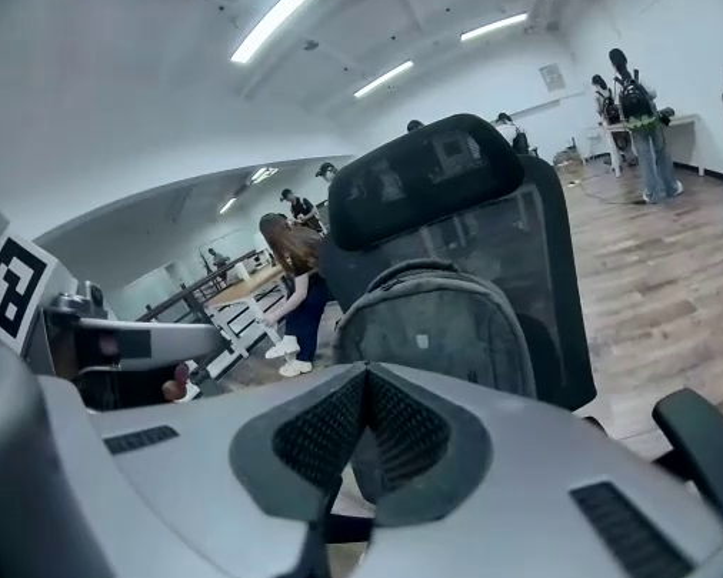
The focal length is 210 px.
The range from the camera to the surface at (377, 119) is 4434 mm.
From where the picture was taken, the surface at (560, 239) is about 317 mm away.
Going straight from the surface at (465, 157) to the surface at (377, 119) covers 5757 mm.
Along the camera's viewing axis, the surface at (417, 199) is 375 mm out.
Checking the surface at (562, 257) against the surface at (305, 66), the one with less depth is the surface at (562, 257).
Looking through the camera, the surface at (465, 157) is about 315 mm away.
The camera sees the surface at (222, 97) at a depth of 2362 mm.
The surface at (222, 97) lies at a distance from the surface at (305, 66) of about 1546 mm.
